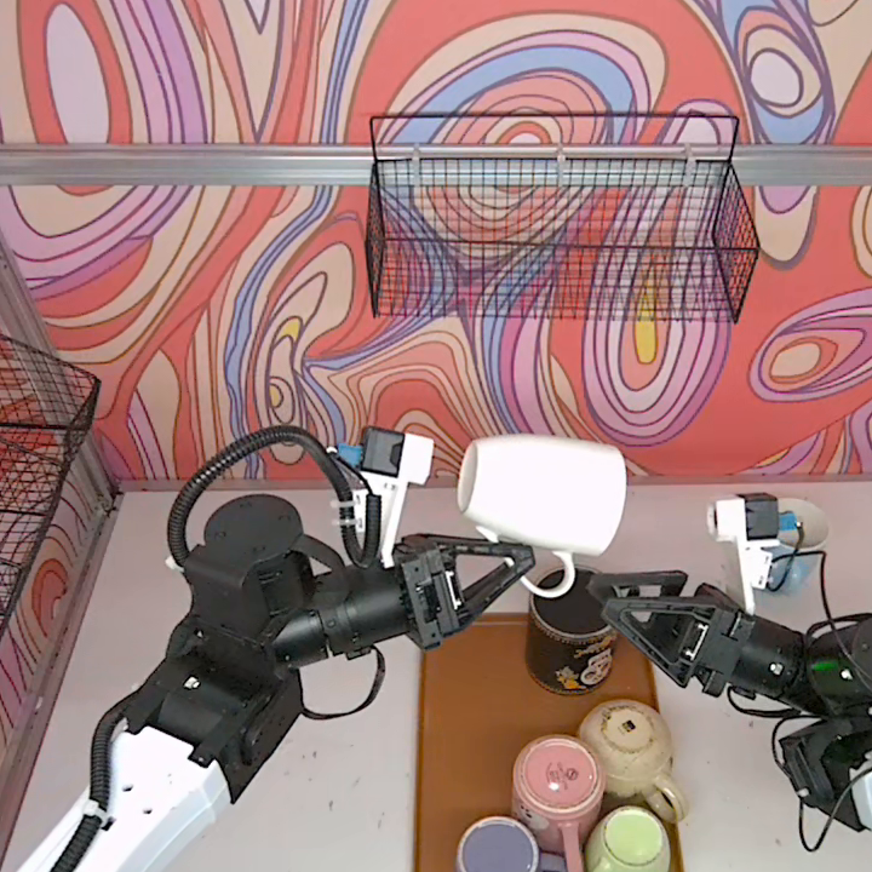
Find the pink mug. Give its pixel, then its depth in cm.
(558, 778), 83.1 cm
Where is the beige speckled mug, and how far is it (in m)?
(632, 741), 0.882 m
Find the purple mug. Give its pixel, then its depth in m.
(500, 864), 0.812 m
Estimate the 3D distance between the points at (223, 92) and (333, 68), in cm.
11.3
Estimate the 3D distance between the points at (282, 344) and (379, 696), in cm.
63.2
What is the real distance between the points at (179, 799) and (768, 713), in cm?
43.6
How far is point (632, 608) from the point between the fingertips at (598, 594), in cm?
4.5
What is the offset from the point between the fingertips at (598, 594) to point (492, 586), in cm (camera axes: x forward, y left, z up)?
-5.2, 8.1, 0.6
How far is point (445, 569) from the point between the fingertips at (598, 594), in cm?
13.7
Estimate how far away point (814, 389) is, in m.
1.159
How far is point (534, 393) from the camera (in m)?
1.166
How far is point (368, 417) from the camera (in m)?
1.186
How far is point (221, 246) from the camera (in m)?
1.003
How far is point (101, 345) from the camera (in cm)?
109.4
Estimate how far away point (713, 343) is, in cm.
111.0
